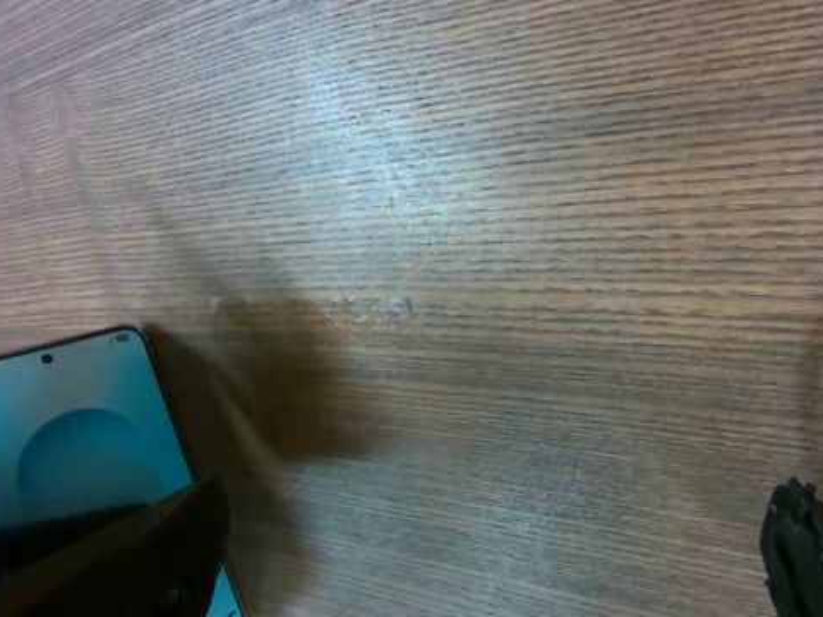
Lateral offset direction of the phone near <69, 448> relative to the TCP: left or right?
Answer: left
20 centimeters forward along the gripper axis — would that still leave it short of the phone near <69, 448>? Yes or no?
Answer: no
